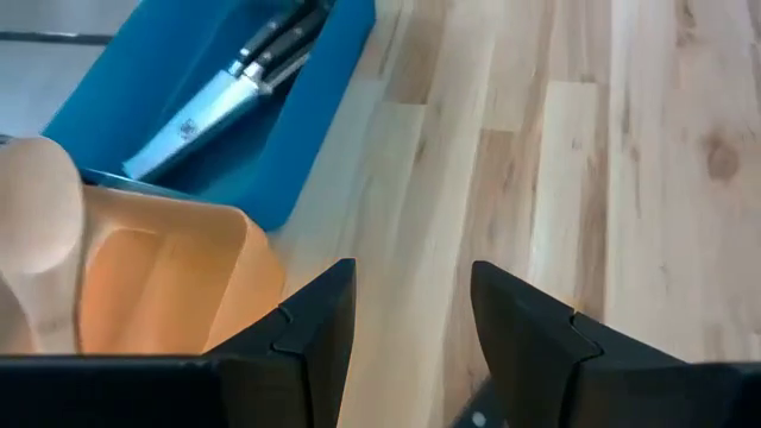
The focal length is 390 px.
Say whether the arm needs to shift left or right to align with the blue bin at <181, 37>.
Left

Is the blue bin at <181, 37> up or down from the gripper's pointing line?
Up

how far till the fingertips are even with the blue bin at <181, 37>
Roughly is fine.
31 centimeters

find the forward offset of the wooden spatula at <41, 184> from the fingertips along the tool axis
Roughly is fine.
13 centimeters

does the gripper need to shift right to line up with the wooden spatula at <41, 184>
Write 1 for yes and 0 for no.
0

